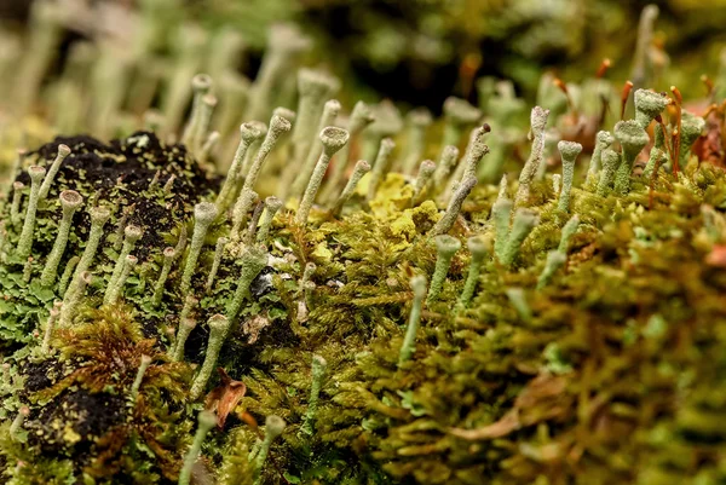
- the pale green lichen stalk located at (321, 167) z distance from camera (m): 0.155
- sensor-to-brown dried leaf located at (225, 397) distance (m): 0.149
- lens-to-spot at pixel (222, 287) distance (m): 0.153
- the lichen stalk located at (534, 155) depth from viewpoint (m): 0.154
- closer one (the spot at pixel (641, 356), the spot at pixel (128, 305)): spot at pixel (641, 356)
